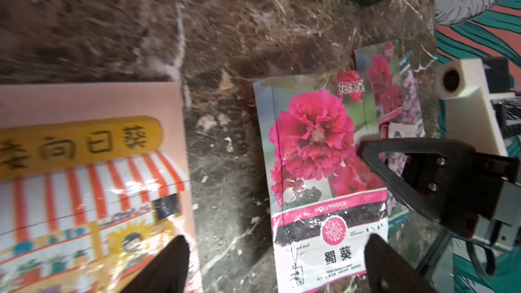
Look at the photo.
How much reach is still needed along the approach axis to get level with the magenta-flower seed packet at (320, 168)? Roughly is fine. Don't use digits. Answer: Eight centimetres.
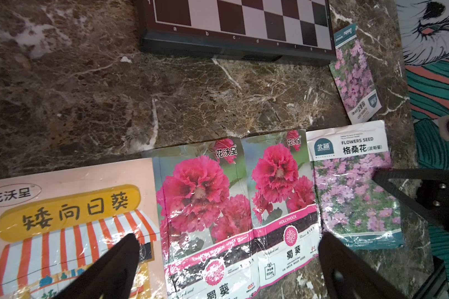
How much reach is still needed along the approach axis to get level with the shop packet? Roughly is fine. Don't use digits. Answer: Four centimetres.
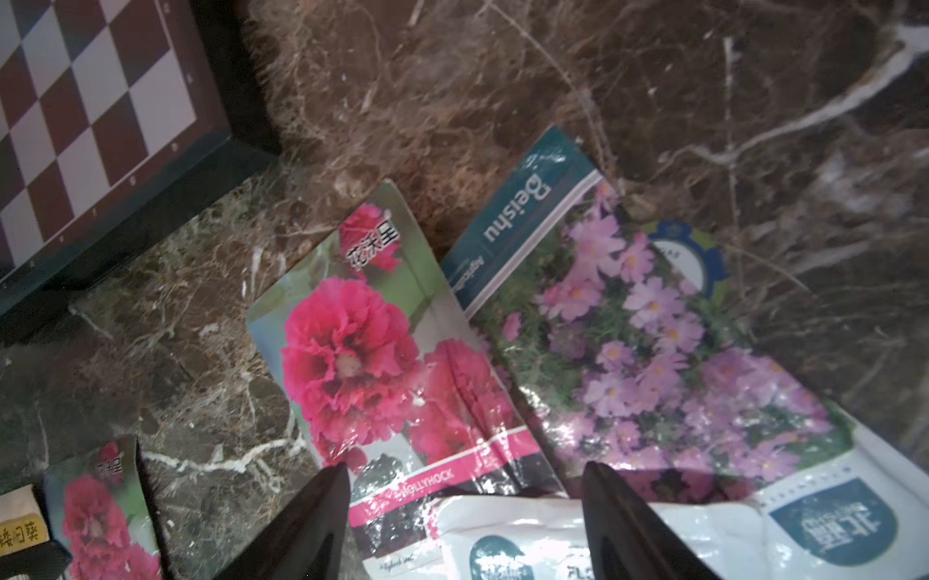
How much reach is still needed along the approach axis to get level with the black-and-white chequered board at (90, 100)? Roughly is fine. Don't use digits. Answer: Twelve centimetres.
